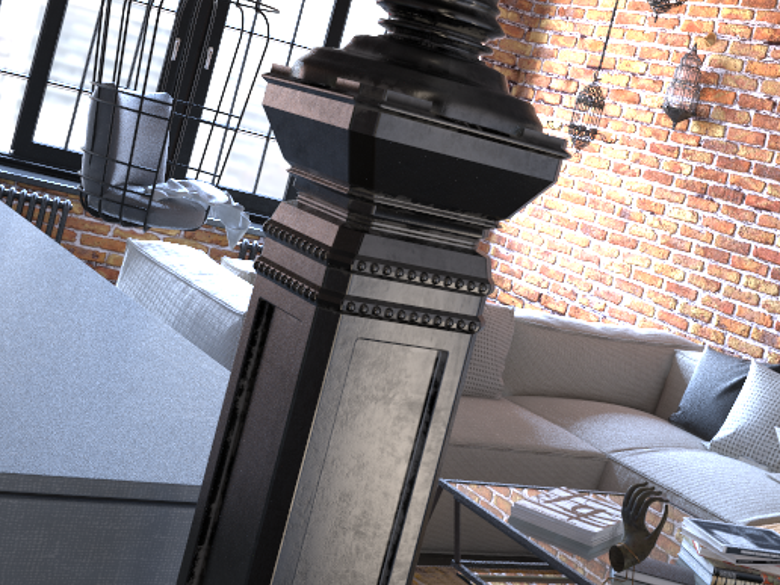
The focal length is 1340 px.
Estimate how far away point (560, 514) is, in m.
3.27
